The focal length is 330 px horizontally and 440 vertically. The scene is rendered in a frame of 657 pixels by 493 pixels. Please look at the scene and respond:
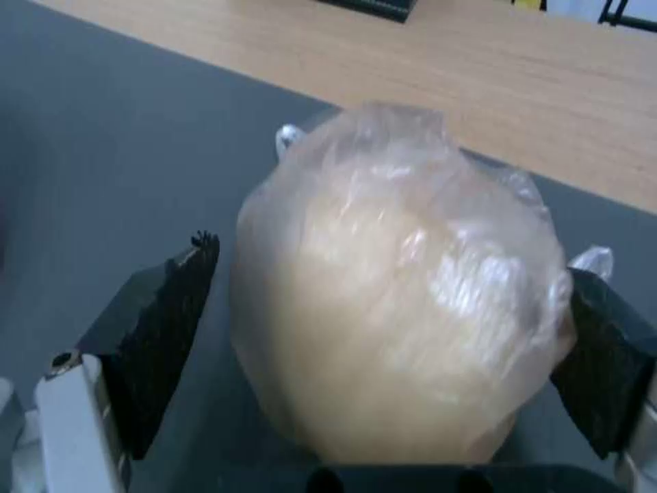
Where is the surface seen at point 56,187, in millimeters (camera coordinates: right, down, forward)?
(-125, -20, 150)

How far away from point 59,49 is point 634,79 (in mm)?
412

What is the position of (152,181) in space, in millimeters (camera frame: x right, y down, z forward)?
(-83, -23, 156)

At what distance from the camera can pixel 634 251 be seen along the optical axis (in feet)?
0.482

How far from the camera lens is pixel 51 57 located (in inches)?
8.40

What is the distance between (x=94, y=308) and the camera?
0.119 meters

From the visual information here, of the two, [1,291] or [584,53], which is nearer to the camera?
[1,291]

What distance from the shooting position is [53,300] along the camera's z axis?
12.0 cm

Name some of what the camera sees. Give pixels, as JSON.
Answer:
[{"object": "knotted bag", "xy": [400, 287]}]

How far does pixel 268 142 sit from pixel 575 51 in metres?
0.268

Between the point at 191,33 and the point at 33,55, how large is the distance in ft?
0.324

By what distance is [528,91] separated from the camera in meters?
0.227

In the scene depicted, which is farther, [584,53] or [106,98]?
[584,53]

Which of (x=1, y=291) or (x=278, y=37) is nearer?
(x=1, y=291)

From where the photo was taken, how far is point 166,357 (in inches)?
3.51

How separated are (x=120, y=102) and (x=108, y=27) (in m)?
0.093

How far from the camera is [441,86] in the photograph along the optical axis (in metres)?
0.223

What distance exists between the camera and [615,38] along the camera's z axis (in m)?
0.297
